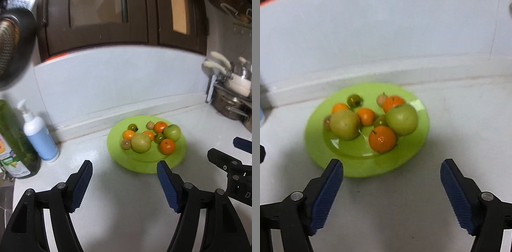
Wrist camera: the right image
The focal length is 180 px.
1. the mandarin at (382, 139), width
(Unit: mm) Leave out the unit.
40
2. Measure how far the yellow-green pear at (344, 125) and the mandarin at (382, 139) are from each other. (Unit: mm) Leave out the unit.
64
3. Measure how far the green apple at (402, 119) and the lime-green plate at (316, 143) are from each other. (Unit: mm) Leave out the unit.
149
